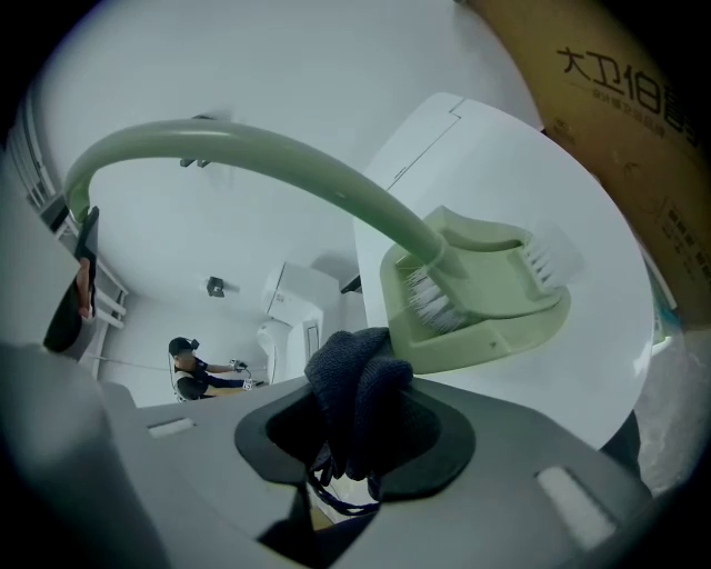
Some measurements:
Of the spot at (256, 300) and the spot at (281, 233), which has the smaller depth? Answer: the spot at (281, 233)
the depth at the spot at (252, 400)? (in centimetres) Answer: ~6.1 centimeters
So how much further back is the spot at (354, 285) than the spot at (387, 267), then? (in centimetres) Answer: ~115.9 centimeters
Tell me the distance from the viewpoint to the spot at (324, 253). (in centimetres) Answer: ~98.7 centimeters
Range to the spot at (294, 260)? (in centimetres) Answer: ~102.9 centimeters
